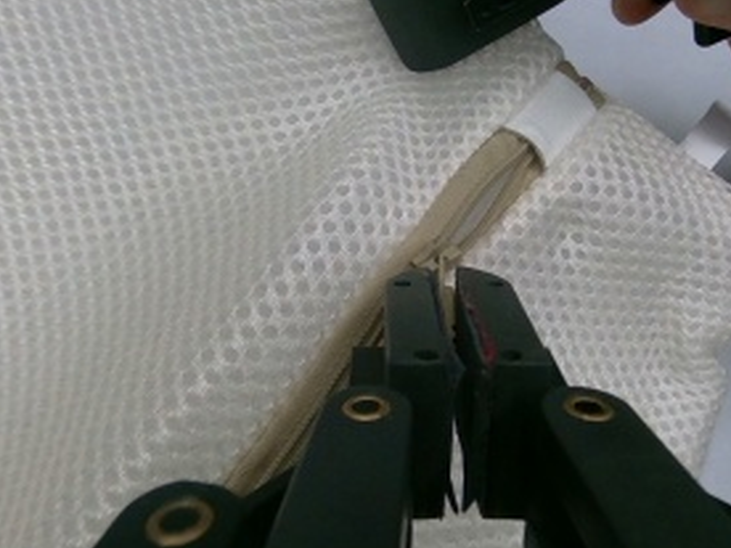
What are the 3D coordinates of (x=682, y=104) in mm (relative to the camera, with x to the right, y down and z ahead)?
(136, -73, 243)

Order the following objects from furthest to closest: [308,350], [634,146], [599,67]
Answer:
[599,67] → [634,146] → [308,350]

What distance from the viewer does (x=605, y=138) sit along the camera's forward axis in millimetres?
151

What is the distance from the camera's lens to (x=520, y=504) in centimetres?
7.3

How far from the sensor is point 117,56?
0.162 m

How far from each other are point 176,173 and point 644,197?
0.127 m

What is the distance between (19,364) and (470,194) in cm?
11.7

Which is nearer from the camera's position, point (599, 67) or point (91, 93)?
point (91, 93)

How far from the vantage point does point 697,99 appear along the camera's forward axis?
9.71 inches

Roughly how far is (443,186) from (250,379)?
0.239ft

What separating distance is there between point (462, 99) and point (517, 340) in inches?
3.78

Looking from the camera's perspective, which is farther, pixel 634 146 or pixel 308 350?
pixel 634 146

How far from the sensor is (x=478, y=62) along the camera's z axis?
0.517 ft

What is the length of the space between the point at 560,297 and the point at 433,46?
7.0 cm

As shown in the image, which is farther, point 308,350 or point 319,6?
point 319,6

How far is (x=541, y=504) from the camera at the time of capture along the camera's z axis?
6.8 cm

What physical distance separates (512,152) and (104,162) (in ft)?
0.362

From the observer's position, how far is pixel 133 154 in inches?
6.36

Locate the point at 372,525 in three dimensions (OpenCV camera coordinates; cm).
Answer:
(0.1, 2.3, 5.3)

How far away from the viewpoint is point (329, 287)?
0.113 m

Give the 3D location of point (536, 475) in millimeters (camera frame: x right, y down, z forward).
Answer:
(21, 25, 69)

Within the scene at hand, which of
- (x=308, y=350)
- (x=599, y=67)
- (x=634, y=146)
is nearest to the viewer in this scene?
(x=308, y=350)

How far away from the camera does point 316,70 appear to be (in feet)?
0.529
